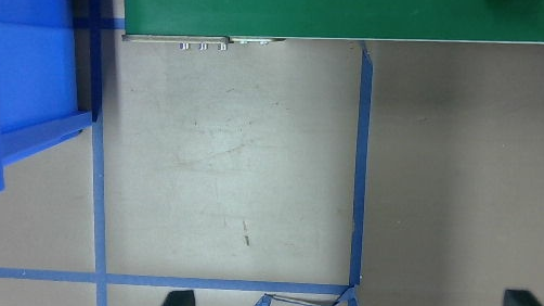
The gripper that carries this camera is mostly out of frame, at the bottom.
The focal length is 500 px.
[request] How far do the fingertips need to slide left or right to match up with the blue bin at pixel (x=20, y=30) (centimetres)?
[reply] 22.4 cm to the left
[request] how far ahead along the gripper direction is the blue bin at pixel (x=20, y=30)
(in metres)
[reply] Approximately 0.208 m
